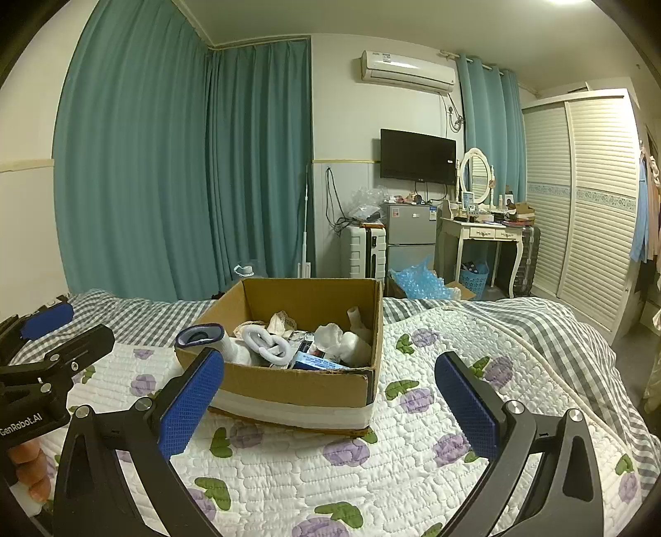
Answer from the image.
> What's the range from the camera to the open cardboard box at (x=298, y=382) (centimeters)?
21.3 centimeters
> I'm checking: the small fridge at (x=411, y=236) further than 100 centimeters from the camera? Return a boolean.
True
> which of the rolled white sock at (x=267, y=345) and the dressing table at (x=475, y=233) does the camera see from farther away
The dressing table
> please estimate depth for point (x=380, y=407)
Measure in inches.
11.4 inches
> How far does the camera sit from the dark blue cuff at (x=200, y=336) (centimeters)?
24.4 centimeters
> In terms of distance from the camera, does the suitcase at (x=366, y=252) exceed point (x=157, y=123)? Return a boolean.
True
